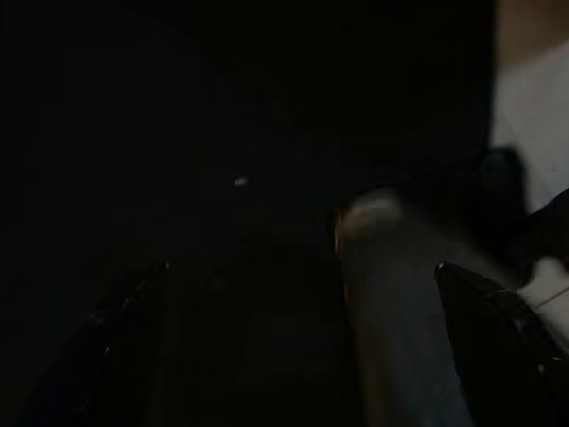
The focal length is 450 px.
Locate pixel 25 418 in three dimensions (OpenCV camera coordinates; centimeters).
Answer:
(-3.7, 2.9, 6.3)

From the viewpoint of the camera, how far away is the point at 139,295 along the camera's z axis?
0.297 feet

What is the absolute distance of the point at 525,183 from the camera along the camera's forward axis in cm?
63.8

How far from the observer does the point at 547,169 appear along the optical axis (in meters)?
0.65

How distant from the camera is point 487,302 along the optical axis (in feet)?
0.29

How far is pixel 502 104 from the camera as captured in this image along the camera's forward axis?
648mm

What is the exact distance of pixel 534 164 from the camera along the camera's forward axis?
647 millimetres

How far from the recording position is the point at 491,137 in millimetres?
647

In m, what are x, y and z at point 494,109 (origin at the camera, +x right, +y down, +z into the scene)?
(0.296, -0.146, 0.647)

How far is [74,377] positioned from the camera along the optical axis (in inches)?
2.68

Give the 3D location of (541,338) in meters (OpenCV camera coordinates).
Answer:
(0.044, 0.021, 0.078)

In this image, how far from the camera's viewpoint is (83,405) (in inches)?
2.56
